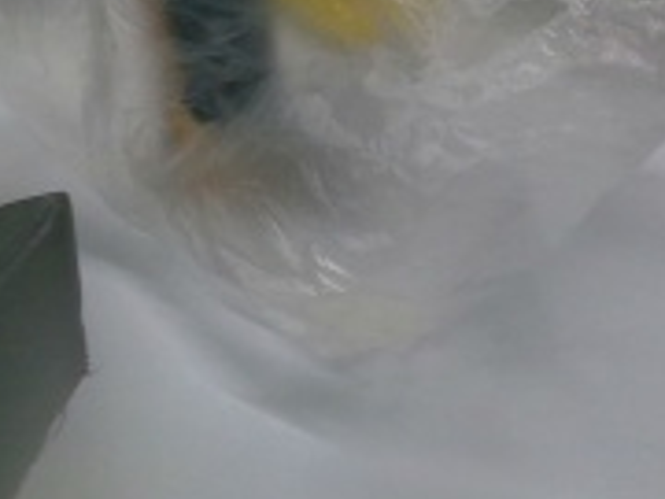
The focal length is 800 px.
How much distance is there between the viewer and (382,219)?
22.6cm

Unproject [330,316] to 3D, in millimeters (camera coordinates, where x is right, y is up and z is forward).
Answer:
(0, -19, 243)

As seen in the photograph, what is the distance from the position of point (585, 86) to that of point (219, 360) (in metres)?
0.145

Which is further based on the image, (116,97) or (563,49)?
(116,97)

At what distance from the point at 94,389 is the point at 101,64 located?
4.78 inches

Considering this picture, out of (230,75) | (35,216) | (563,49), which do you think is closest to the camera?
(35,216)

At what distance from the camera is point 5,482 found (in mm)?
80

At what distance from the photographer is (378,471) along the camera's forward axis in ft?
0.750

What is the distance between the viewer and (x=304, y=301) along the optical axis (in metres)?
0.241

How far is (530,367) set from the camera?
260 millimetres

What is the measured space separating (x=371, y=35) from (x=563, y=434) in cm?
13.3

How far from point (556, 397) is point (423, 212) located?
0.246ft

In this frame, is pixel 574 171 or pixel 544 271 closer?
pixel 574 171

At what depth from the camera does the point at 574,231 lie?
1.058ft

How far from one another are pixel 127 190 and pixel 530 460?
0.575ft

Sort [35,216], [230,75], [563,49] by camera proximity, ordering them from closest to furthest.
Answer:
[35,216] < [563,49] < [230,75]

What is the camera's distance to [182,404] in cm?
25.4

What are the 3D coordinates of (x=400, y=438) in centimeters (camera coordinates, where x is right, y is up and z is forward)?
(2.0, -5.4, 23.8)

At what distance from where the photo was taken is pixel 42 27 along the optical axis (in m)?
0.312

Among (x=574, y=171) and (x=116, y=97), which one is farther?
(x=116, y=97)

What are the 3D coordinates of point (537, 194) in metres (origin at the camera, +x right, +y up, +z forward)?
(0.056, 0.015, 0.216)

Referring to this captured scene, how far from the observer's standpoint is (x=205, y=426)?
0.246 m

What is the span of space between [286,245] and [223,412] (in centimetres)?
5.5
